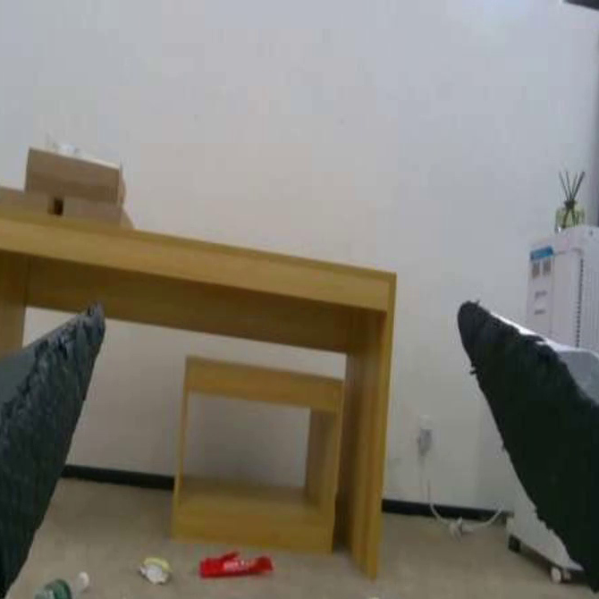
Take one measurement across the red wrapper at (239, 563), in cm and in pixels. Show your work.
Actual span ≈ 22.5 cm
Edges: (199, 566), (272, 562)
Apparent span = √((272 - 199)² + (566 - 562)²) = 73 px
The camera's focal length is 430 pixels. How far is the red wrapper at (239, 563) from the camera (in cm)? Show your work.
Depth = focal length · actual span / apparent span = 430 · 22.5 / 73 = 132.5 cm
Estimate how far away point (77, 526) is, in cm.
147.4
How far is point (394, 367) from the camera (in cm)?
212.8
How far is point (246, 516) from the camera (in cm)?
153.6
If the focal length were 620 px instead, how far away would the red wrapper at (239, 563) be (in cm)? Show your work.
Depth = focal length · actual span / apparent span = 620 · 22.5 / 73 = 191.1 cm
